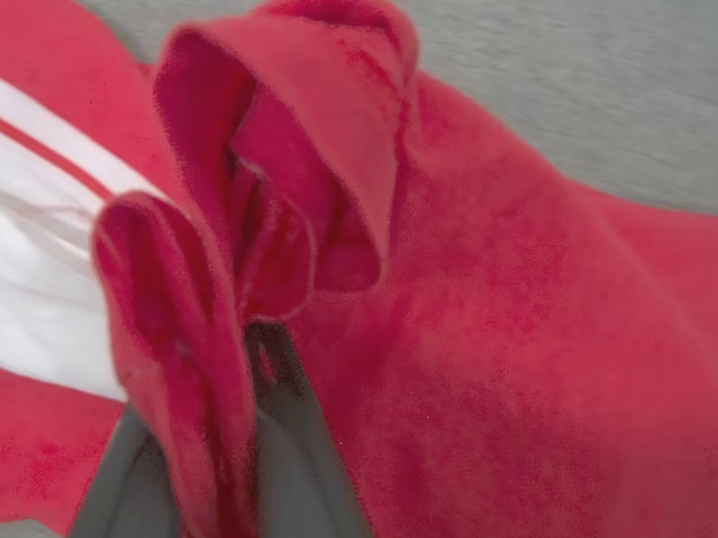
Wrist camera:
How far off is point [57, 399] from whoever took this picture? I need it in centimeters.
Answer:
about 16.0 cm
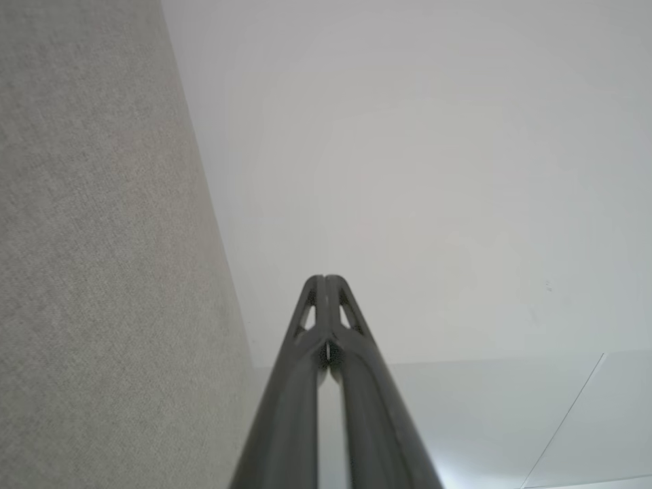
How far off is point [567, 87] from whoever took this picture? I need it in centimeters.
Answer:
about 47.3 cm
